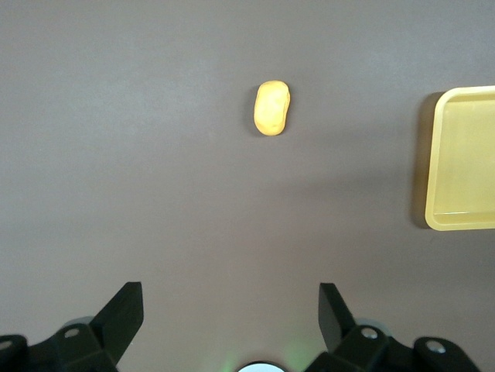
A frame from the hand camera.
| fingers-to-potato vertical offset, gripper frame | up: 6.6 in |
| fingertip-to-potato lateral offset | right: 1.8 in |
